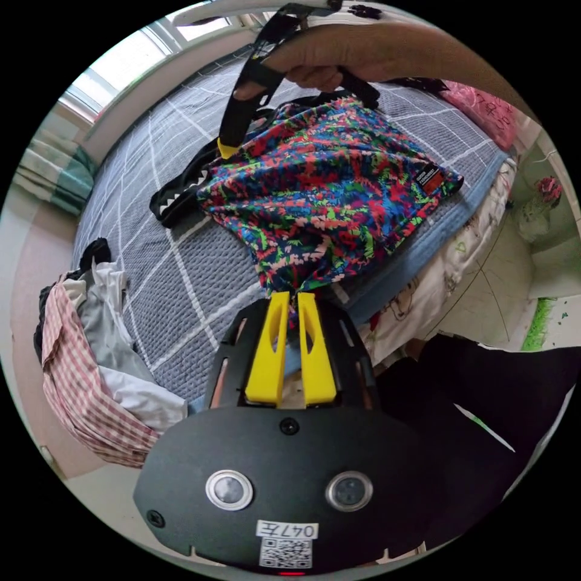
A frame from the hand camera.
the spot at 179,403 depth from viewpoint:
19.1 cm
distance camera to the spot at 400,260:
18.3 cm
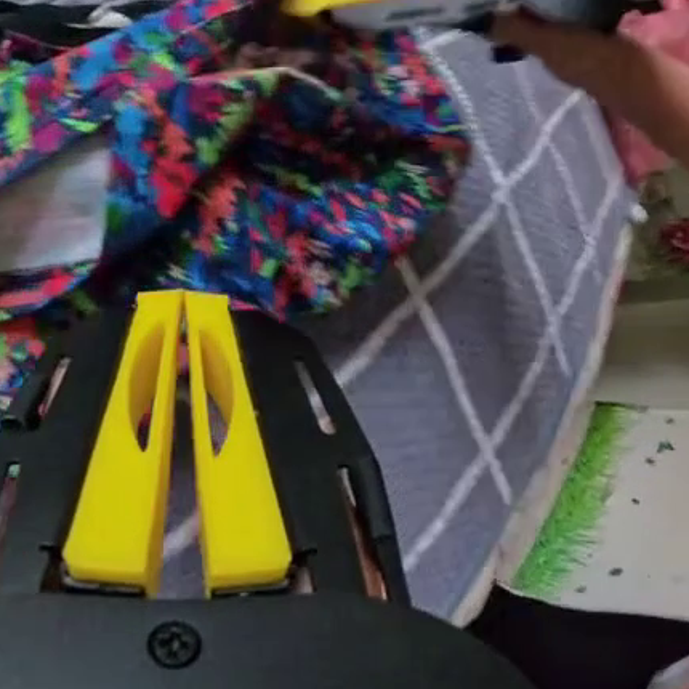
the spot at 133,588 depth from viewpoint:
5.9 cm
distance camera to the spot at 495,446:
39.1 cm
